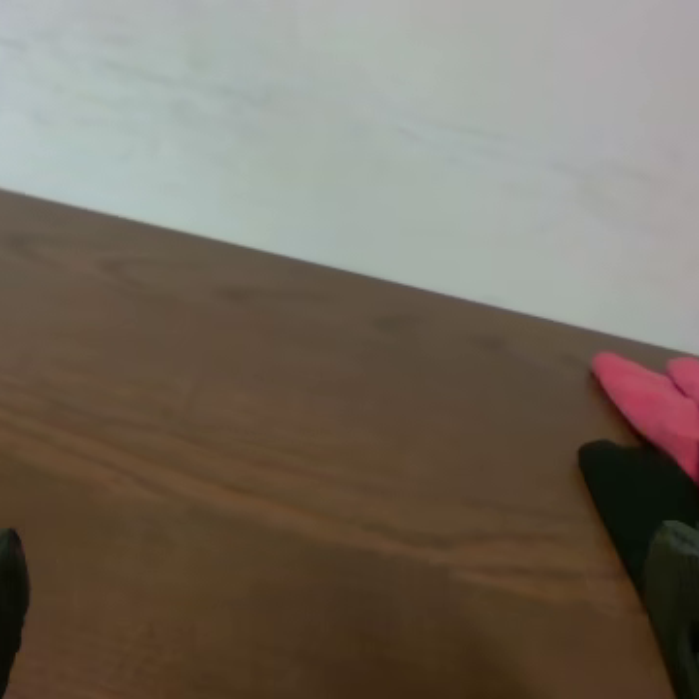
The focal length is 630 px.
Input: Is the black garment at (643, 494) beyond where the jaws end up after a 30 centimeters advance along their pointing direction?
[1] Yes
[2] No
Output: [2]
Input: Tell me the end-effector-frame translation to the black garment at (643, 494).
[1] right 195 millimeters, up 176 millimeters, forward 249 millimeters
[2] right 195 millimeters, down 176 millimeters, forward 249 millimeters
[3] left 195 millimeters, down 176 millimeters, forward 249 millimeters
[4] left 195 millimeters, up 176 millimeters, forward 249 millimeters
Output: [2]
